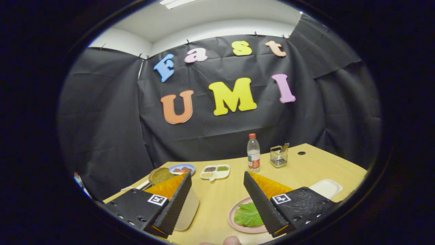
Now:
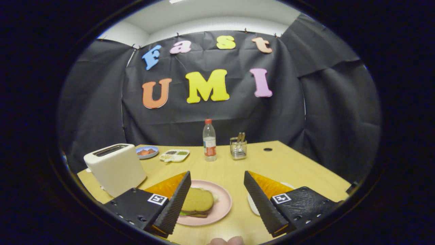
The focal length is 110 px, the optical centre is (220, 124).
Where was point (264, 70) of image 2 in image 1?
[285, 75]
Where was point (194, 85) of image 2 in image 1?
[220, 96]
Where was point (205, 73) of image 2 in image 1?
[229, 83]
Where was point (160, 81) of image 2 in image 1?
[181, 94]
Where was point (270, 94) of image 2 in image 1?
[293, 98]
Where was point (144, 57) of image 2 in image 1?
[156, 68]
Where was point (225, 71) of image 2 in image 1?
[248, 79]
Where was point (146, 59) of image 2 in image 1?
[159, 69]
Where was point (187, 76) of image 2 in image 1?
[210, 87]
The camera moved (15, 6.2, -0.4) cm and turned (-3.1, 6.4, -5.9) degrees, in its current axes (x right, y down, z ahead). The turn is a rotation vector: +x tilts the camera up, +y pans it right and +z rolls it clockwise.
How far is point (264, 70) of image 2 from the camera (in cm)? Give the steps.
In image 1: (285, 75)
Lens distortion: too large to triangulate
Estimated depth ≈ 83.9 cm
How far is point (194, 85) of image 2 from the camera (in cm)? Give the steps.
In image 1: (220, 96)
Lens distortion: too large to triangulate
Estimated depth ≈ 87.0 cm
